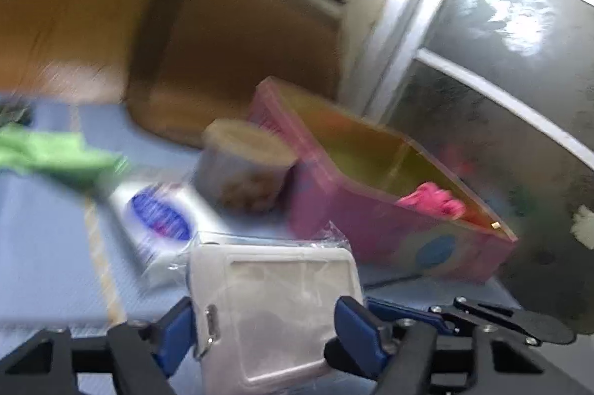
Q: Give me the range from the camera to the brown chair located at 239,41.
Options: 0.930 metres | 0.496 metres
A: 0.496 metres
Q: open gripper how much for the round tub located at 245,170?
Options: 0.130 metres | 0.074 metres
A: 0.074 metres
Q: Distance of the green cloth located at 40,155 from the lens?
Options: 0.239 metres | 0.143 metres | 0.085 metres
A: 0.239 metres
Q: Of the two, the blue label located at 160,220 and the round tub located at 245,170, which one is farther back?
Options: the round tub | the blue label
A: the round tub
